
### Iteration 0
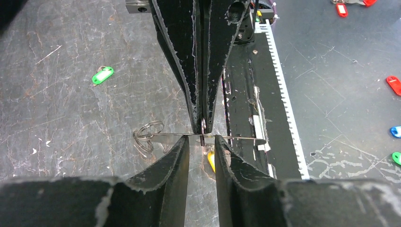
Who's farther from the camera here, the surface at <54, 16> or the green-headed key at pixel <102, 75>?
the surface at <54, 16>
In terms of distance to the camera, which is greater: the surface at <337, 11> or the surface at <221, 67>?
the surface at <337, 11>

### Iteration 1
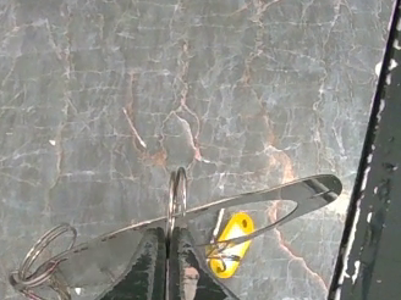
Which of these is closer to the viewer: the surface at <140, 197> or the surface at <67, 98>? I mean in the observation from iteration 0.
the surface at <140, 197>

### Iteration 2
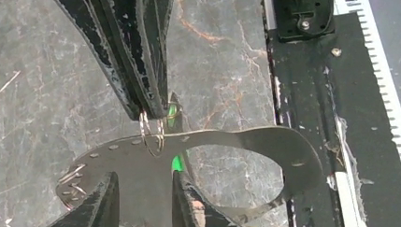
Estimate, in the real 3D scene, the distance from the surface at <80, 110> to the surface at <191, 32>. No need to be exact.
19 centimeters
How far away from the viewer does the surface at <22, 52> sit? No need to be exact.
62 centimeters
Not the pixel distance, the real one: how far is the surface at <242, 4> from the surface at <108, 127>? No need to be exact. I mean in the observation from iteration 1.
14 centimeters

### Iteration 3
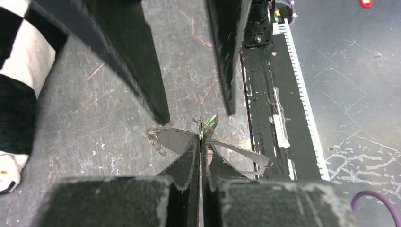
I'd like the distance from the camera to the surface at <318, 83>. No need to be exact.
45 centimeters
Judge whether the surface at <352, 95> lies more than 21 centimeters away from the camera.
yes

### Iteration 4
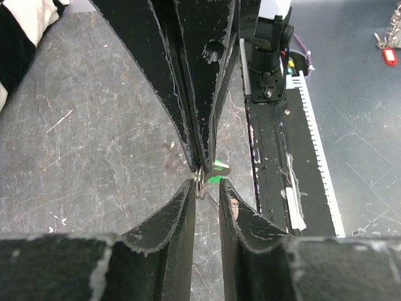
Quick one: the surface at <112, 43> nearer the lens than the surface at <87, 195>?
no

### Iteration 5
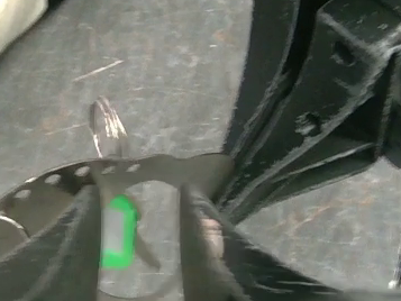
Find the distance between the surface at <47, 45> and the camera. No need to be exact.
65 centimeters
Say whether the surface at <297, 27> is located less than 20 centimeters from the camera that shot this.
yes
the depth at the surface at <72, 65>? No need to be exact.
63 centimeters
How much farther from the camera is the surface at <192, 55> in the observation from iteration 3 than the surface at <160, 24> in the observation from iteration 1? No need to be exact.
13 centimeters
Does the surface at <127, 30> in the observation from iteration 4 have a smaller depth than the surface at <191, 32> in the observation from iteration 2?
yes
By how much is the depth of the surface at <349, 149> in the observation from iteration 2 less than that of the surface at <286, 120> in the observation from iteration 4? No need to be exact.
7 centimeters
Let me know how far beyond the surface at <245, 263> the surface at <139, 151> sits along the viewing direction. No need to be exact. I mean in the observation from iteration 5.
45 centimeters
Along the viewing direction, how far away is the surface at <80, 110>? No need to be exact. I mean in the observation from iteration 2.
54 centimeters
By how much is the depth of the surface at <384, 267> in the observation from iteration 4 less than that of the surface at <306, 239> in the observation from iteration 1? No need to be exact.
33 centimeters
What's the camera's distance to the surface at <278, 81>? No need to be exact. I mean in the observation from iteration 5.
17 centimeters
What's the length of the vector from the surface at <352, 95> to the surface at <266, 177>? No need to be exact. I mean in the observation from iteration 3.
25 centimeters
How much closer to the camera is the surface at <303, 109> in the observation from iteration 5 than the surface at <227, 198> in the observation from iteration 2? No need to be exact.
28 centimeters
